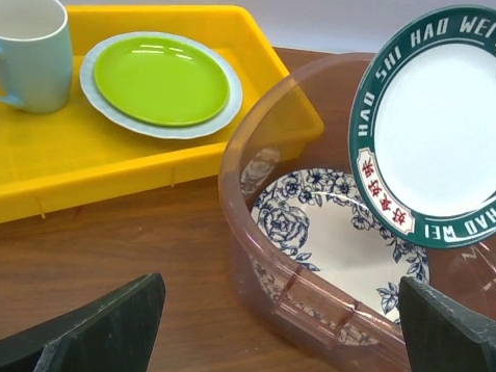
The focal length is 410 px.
**Question:** Would the lime-green plate @ 160,80 be left of centre in a horizontally flipped copy of this image?
(A) yes
(B) no
**Answer:** B

**Question:** Would the centre of the photo get closer to the pale mug if the pale mug were nudged slightly rightward?
(A) yes
(B) no
**Answer:** A

